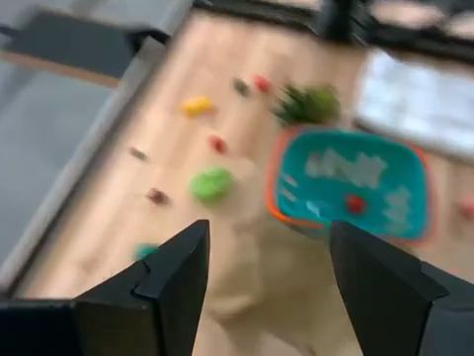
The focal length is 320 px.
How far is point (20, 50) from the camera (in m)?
2.015
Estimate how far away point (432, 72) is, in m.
0.676
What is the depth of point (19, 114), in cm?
178.0
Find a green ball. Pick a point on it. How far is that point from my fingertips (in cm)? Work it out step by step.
Where the fingertips would meet: pixel (276, 236), depth ≈ 11.0 cm
Green ball: pixel (212, 182), depth ≈ 53.8 cm
Ahead = object depth - fingertip depth = 53.8 - 11.0 = 42.8 cm
Right of the fingertips ≈ -6.7 cm
Down from the fingertips ≈ -1.6 cm
Straight-line distance = sqrt(ahead^2 + right^2 + down^2) = sqrt(42.8^2 + (-6.7)^2 + (-1.6)^2) = 43.4 cm
